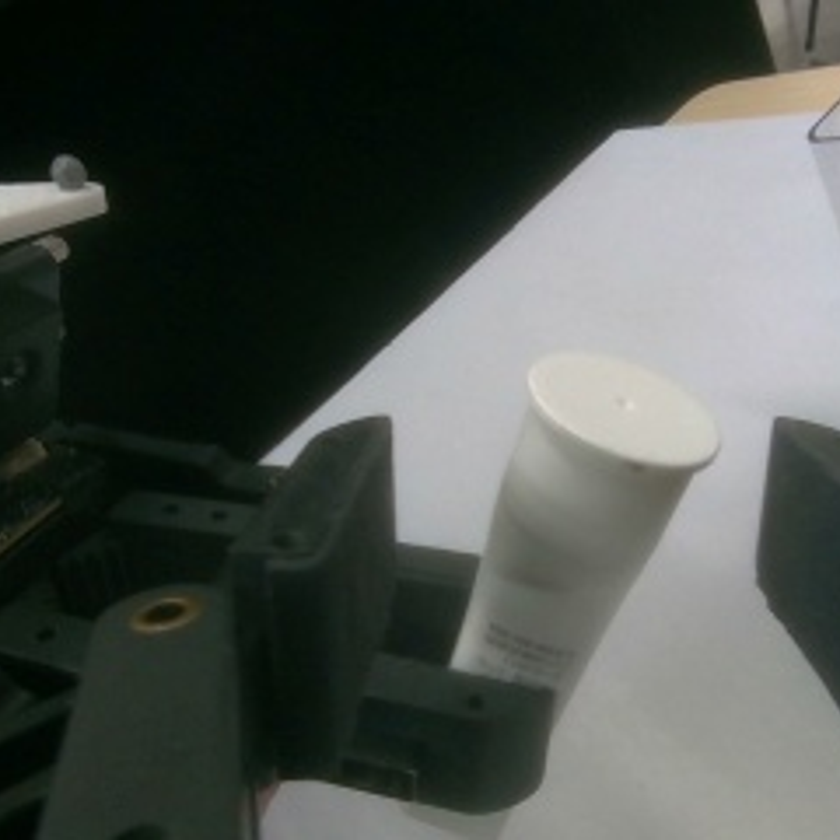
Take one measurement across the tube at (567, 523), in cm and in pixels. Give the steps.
Actual size ≈ 2.2 cm
Edges: (497, 497), (649, 553)
Size in pixels = √((649 − 497)² + (553 − 497)²) = 162 px
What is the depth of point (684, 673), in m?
0.231
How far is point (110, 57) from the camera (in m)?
0.883
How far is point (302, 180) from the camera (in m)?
1.030
